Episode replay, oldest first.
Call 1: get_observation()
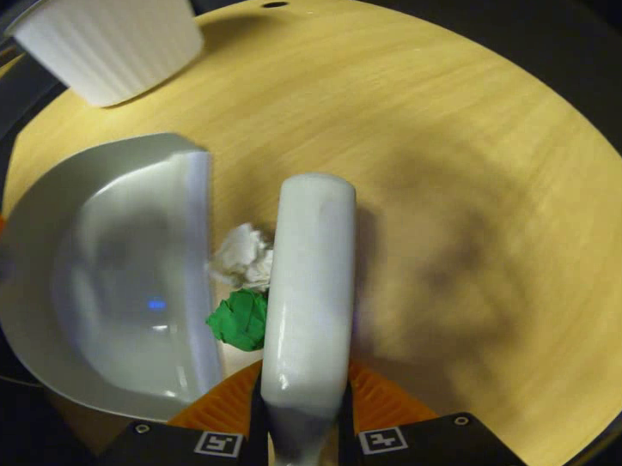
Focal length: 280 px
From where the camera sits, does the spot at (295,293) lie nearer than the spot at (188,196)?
yes
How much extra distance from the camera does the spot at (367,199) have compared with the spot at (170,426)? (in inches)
4.6 inches
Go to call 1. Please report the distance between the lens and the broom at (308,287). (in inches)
4.3 inches
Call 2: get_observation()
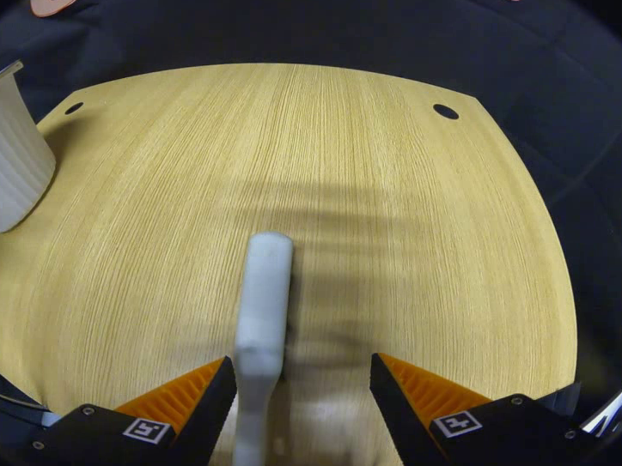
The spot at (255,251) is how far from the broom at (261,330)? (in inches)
2.6 inches
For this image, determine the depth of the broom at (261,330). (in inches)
6.7 inches
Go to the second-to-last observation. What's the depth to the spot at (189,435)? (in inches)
2.3 inches
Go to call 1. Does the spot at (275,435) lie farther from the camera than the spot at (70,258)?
no
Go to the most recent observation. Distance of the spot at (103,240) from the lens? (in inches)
9.1 inches
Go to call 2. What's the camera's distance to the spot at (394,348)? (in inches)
8.2 inches
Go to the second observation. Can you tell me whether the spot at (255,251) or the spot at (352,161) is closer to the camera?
the spot at (255,251)
